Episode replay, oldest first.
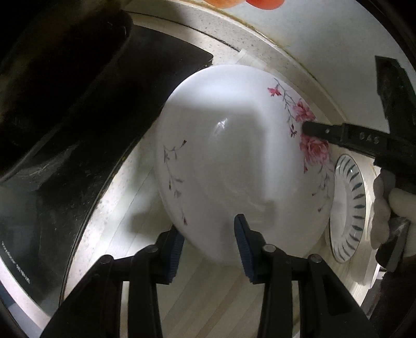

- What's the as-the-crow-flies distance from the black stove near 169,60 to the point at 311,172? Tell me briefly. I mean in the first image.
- The distance is about 207 millimeters.
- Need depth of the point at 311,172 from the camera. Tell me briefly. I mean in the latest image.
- I'd estimate 151 millimeters.
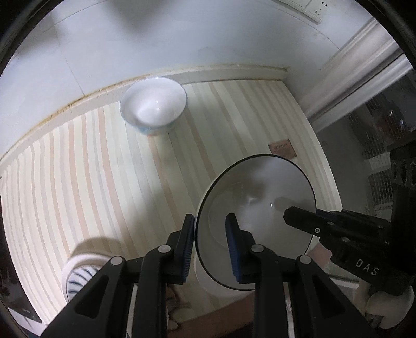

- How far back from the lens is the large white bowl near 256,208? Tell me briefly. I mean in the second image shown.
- Depth: 156 millimeters.
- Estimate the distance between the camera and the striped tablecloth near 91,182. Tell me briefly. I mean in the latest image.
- The striped tablecloth near 91,182 sits about 223 millimeters away.
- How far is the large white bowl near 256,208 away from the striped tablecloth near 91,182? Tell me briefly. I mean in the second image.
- Straight line: 264 millimeters.
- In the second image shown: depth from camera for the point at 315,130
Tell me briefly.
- It's 447 millimeters away.
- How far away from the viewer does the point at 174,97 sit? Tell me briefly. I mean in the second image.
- About 255 millimeters.
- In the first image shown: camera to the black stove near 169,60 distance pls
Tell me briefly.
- It's roughly 147 millimeters from the lens.
